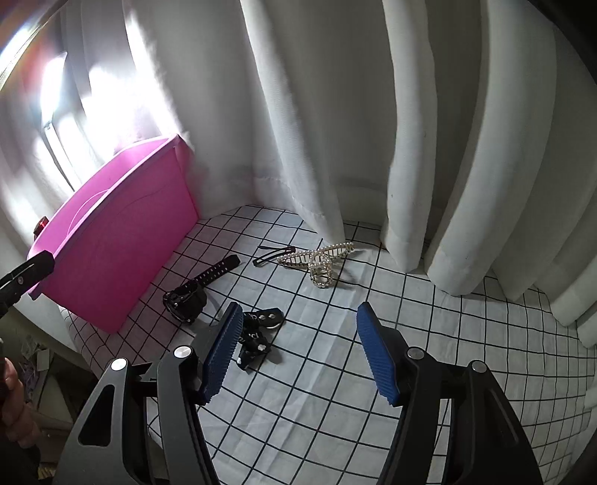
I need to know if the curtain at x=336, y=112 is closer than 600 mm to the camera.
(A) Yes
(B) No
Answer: (A)
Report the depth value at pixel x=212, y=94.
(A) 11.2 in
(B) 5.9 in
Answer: (A)
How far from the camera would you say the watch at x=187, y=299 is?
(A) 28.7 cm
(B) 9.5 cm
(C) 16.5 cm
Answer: (A)
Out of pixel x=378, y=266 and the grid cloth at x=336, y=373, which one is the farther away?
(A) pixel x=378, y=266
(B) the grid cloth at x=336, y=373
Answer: (A)
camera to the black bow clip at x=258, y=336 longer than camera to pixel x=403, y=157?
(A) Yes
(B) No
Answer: (A)
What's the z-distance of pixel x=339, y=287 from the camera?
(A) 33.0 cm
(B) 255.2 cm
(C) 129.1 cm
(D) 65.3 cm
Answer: (A)
